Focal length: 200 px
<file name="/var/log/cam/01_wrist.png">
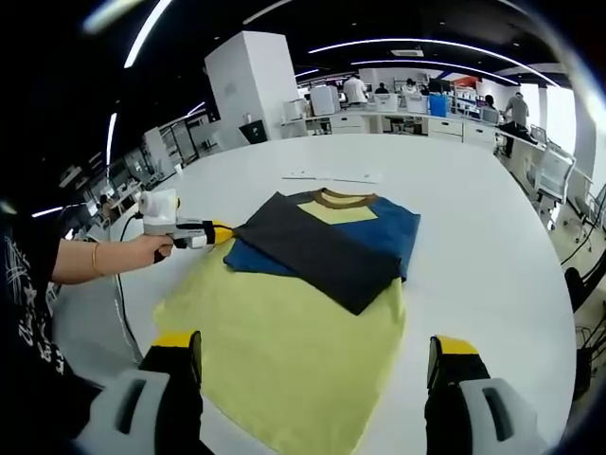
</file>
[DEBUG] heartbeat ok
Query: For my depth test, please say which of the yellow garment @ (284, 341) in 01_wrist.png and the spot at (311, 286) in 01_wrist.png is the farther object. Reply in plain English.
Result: Between the spot at (311, 286) in 01_wrist.png and the yellow garment @ (284, 341) in 01_wrist.png, the one that lies farther from the camera is the spot at (311, 286) in 01_wrist.png.
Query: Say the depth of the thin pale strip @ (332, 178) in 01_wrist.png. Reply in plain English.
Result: The thin pale strip @ (332, 178) in 01_wrist.png is at a depth of 514 millimetres.
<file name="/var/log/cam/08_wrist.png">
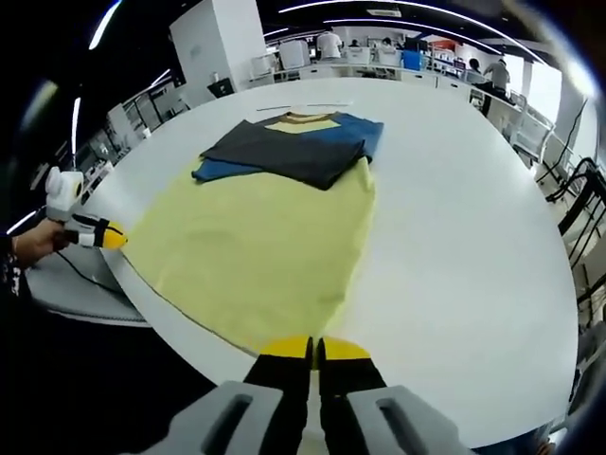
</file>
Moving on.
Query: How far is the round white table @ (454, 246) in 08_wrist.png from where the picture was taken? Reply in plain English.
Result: Along the camera's viewing axis, the round white table @ (454, 246) in 08_wrist.png is 149 millimetres out.
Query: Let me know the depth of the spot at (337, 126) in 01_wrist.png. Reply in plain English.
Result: Relative to the camera, the spot at (337, 126) in 01_wrist.png sits at a depth of 2096 millimetres.
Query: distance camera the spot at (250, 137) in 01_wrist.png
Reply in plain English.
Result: Measured from the camera, the spot at (250, 137) in 01_wrist.png is 2386 millimetres away.
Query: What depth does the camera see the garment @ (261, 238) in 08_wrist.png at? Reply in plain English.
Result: The camera is separated from the garment @ (261, 238) in 08_wrist.png by 187 millimetres.
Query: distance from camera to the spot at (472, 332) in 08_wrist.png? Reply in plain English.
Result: Judging by eye, the spot at (472, 332) in 08_wrist.png is 104 millimetres from the camera.
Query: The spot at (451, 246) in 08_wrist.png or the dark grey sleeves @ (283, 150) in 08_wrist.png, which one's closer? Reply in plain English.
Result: The dark grey sleeves @ (283, 150) in 08_wrist.png and the spot at (451, 246) in 08_wrist.png differ in depth, and the closer of them is the spot at (451, 246) in 08_wrist.png.
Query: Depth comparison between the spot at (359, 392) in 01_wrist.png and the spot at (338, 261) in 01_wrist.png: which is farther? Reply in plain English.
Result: Between the spot at (359, 392) in 01_wrist.png and the spot at (338, 261) in 01_wrist.png, the object deeper in the scene is the spot at (338, 261) in 01_wrist.png.
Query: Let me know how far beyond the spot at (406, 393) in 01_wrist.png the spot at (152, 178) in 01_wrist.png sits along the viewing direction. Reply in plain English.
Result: Relative to the spot at (406, 393) in 01_wrist.png, the spot at (152, 178) in 01_wrist.png is further back by 4037 millimetres.
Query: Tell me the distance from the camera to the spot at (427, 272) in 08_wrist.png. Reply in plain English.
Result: Looking through the camera, the spot at (427, 272) in 08_wrist.png is about 141 millimetres away.
